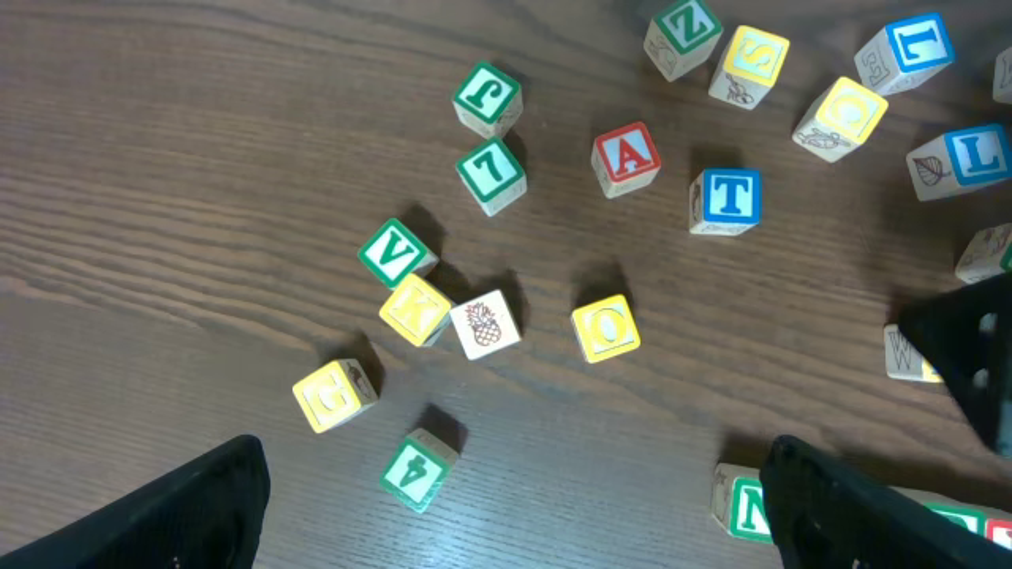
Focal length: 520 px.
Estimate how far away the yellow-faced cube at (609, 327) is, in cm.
27.3
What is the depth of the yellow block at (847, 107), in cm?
27.4
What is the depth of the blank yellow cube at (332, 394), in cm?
27.9
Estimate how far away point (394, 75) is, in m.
0.33
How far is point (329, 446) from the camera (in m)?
0.31
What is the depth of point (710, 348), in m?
0.30
